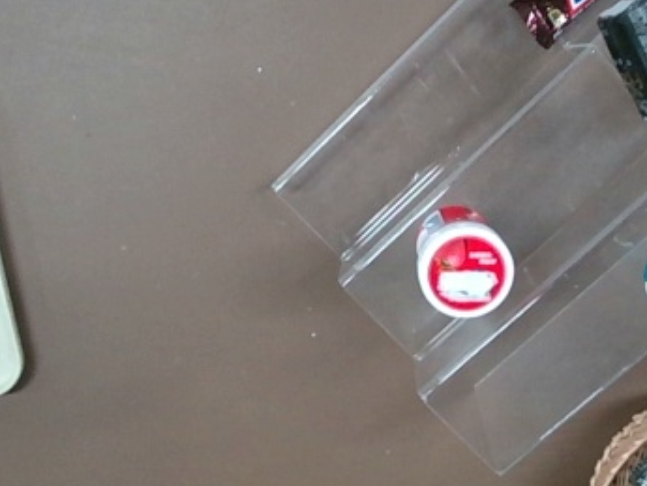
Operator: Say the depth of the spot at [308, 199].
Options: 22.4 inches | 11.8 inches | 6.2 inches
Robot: 22.4 inches
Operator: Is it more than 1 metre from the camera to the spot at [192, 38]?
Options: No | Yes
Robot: No
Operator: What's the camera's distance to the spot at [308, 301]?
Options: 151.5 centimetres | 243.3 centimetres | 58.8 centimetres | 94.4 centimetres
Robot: 58.8 centimetres
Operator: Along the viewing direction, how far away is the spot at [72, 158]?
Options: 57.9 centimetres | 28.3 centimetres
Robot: 57.9 centimetres
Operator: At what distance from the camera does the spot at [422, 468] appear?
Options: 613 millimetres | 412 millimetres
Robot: 613 millimetres
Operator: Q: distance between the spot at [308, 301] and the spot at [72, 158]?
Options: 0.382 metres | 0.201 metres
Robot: 0.201 metres
